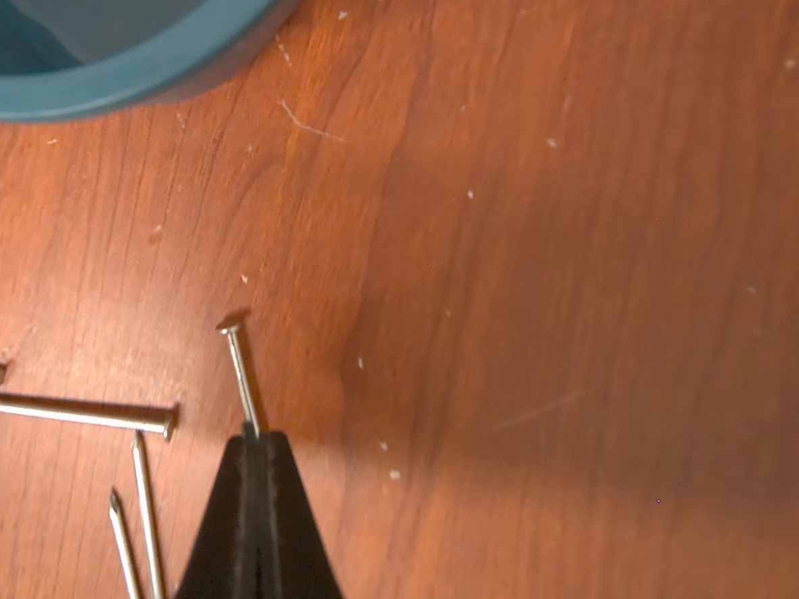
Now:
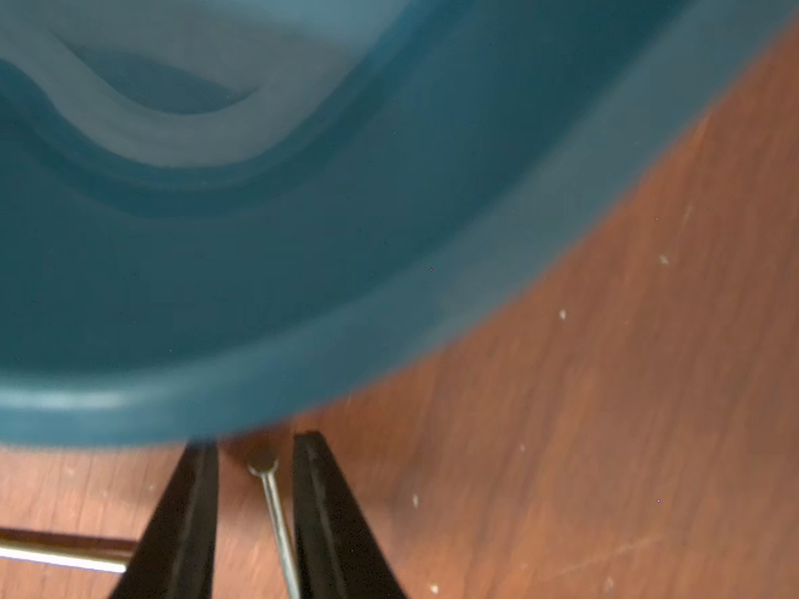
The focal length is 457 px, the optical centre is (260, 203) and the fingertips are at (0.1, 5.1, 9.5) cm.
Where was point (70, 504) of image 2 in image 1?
[80, 372]
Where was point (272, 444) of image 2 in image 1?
[238, 313]
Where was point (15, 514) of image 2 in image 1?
[37, 383]
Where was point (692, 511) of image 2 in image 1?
[609, 369]
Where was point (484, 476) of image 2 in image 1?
[418, 339]
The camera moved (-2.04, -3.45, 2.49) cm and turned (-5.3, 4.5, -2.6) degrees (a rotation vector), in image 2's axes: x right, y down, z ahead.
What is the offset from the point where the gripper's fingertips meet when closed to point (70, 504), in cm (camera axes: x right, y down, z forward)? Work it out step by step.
Same point in image 1: (80, 372)
Lens distortion: small
Without the rotation = (80, 372) rotated by (5.3, -4.5, 2.6) degrees = (36, 321)
Disparity in y = 321 − 504 = -183 px
Pixels from centre = 321 − 203 = 118 px
Depth = (focal length × move down − pixels from centre × move ahead) / disparity = (457 × (-3.45) − 118 × 2.49) / (-183) = (-1576.65 − 293.82) / (-183) = -1870.47 / (-183) = 10.2 cm
Right of the camera ≈ -4.2 cm
Down from the camera ≈ 6.3 cm
From the fingertips = (right, down, depth) − fingertips = (-4.2, 6.3, 10.2) − (0.1, 5.1, 9.5) = (-4.3, 1.2, 0.7) cm
If I closed now, would that point be between the fingertips? maybe
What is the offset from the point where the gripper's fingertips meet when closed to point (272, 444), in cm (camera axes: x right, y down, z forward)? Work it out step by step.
Same point in image 1: (238, 313)
Lens distortion: small
Without the rotation = (238, 313) rotated by (5.3, -4.5, 2.6) degrees = (199, 268)
Disparity in y = 268 − 444 = -176 px
Pixels from centre = 268 − 203 = 65 px
Depth = (focal length × move down − pixels from centre × move ahead) / disparity = (457 × (-3.45) − 65 × 2.49) / (-176) = (-1576.65 − 161.85) / (-176) = -1738.5 / (-176) = 9.9 cm
Right of the camera ≈ 0.3 cm
Down from the camera ≈ 4.9 cm
From the fingertips = (right, down, depth) − fingertips = (0.3, 4.9, 9.9) − (0.1, 5.1, 9.5) = (0.2, -0.2, 0.4) cm
If I closed now, would that point be between the fingertips? yes
